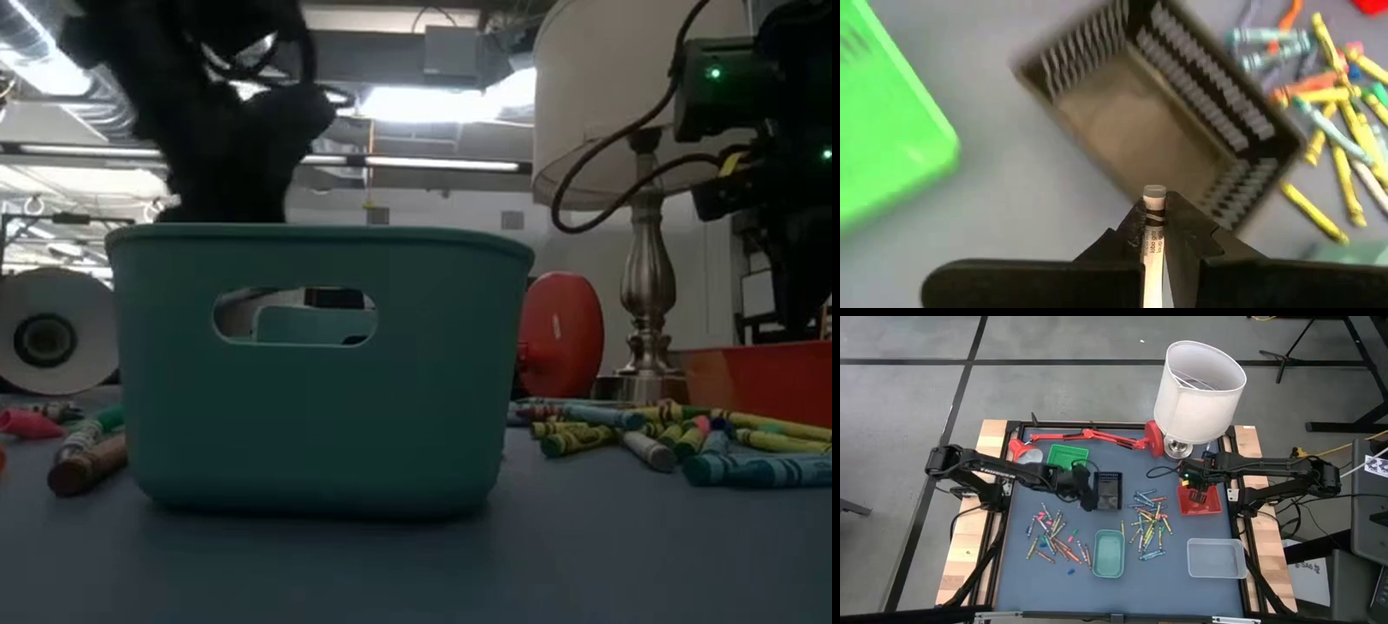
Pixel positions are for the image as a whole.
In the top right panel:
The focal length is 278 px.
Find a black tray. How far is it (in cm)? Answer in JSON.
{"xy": [1156, 111], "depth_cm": 21.4}
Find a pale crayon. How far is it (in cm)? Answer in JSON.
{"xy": [1155, 224], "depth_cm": 8.6}
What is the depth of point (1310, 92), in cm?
24.2
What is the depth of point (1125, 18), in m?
0.191
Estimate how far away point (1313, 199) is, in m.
0.235
